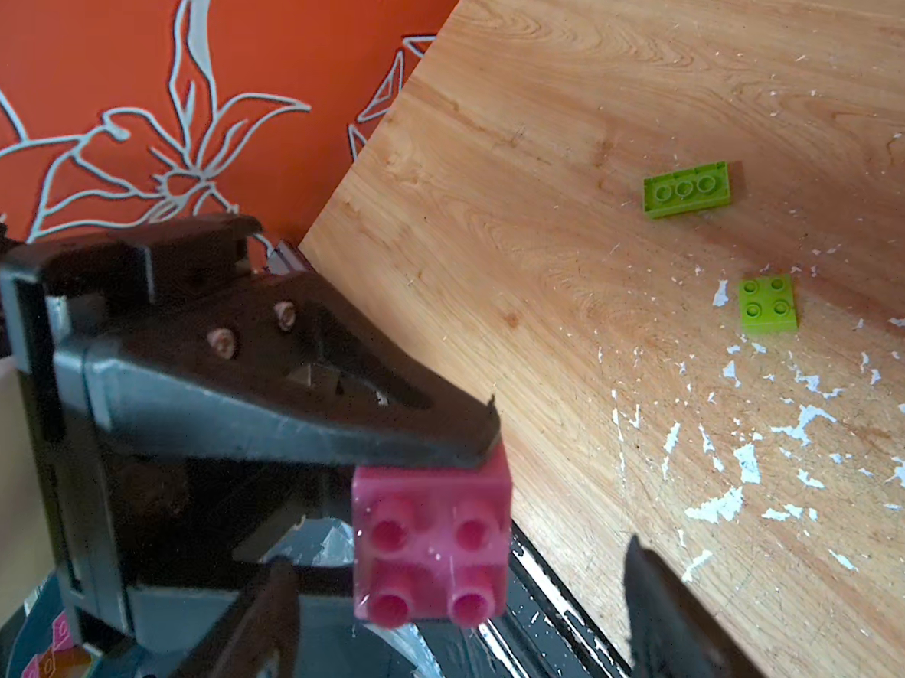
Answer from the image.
<question>If you ran np.flipud on the photo, which side would the two-by-two appear on, right or left?
1. left
2. right</question>
<answer>2.</answer>
<question>Is the two-by-two's pixel x-coordinate greater than half the image width?
1. yes
2. no</question>
<answer>1.</answer>
<question>Is the longer brick located at [690, 190] in the direction the gripper goes when it moves right in the camera image?
1. yes
2. no</question>
<answer>1.</answer>
